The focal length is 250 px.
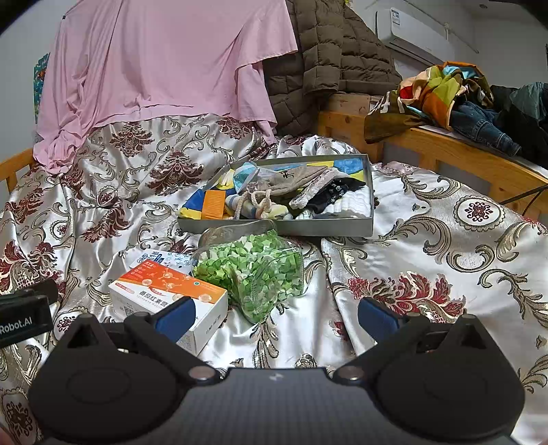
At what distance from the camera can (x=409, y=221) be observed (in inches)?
14.69

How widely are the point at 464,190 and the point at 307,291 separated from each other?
0.296 metres

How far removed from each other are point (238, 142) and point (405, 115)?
0.507 m

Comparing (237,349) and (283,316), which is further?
(283,316)

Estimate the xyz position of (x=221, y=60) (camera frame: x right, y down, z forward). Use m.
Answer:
(-0.262, -0.828, 0.955)

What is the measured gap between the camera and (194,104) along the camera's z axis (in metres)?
0.923

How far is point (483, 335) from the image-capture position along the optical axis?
0.202 ft

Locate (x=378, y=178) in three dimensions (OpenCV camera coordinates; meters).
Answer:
(0.199, -0.117, 0.460)

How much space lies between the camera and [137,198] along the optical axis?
0.584 meters

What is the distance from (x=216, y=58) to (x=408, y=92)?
2.912 feet

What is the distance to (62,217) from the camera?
400 mm

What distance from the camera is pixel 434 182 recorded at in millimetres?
359

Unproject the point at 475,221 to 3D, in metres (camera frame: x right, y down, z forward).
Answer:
(0.286, -0.025, 0.285)

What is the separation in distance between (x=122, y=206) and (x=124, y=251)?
0.159m

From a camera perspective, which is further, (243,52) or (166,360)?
(243,52)

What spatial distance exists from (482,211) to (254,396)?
38.9 cm

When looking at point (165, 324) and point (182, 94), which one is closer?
point (165, 324)

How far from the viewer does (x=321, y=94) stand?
0.753 meters

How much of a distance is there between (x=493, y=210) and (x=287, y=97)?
30.96 inches

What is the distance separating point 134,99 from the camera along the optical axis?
2.815 ft

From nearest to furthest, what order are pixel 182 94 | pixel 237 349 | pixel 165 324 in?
pixel 165 324 < pixel 237 349 < pixel 182 94

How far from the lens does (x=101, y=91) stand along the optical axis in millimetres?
783

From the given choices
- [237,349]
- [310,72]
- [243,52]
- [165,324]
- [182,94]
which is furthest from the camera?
[182,94]
